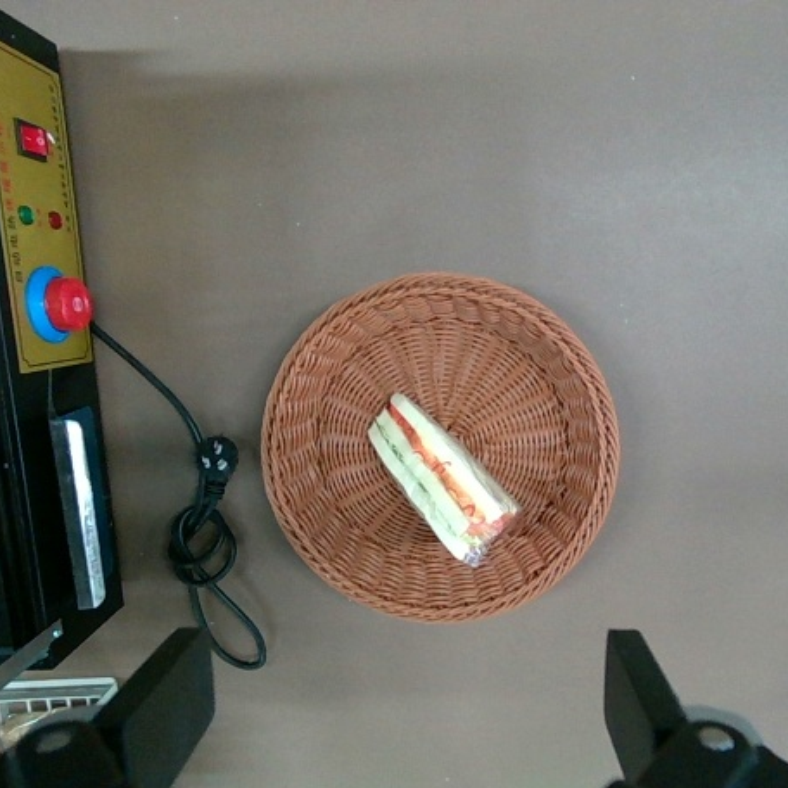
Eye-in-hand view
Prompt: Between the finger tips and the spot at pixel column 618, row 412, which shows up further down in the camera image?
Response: The finger tips.

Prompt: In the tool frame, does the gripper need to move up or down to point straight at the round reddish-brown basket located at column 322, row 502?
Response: Down.

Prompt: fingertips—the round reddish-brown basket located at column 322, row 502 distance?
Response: 44.2 centimetres.

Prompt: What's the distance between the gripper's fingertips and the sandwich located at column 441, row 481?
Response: 34.9 centimetres.

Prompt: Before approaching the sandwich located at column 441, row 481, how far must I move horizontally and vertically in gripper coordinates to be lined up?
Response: 0.3 centimetres left / 4.9 centimetres down.

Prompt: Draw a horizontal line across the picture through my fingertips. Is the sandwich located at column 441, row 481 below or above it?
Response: Above.

